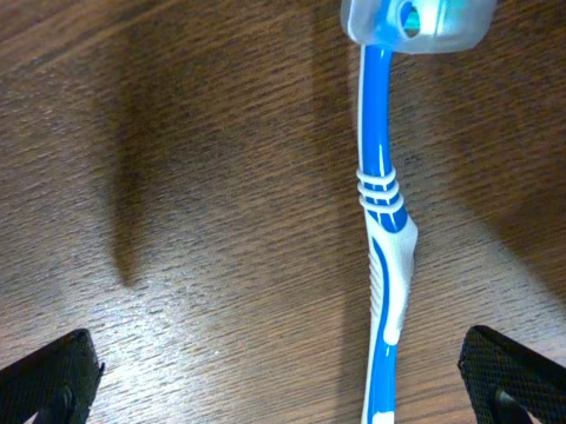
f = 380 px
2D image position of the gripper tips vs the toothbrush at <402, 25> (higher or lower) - lower
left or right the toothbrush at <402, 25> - right
